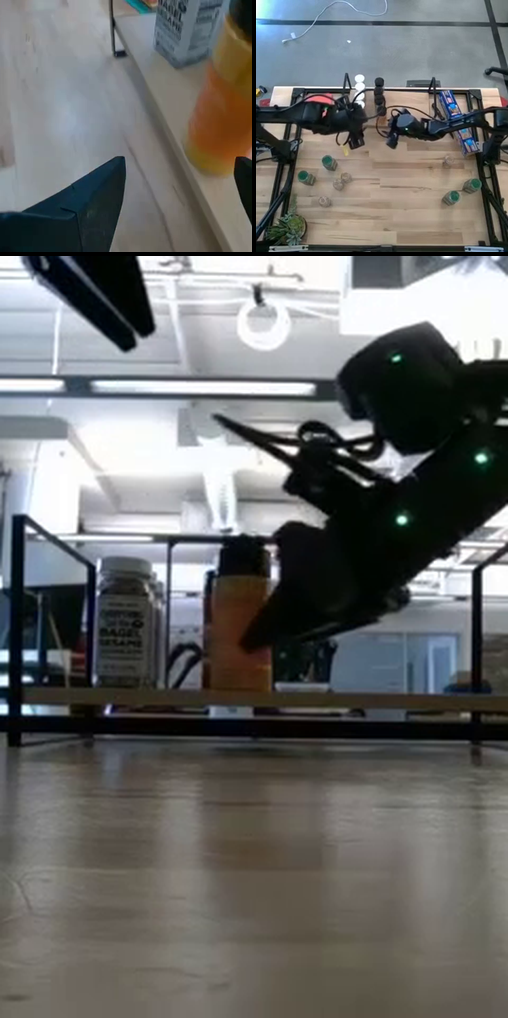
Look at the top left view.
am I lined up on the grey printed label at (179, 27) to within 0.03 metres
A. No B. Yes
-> A.
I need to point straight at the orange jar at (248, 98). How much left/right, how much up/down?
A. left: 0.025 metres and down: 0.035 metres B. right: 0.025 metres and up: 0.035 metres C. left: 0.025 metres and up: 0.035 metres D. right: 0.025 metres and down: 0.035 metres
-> B.
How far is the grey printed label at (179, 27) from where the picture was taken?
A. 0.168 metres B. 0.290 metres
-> A.
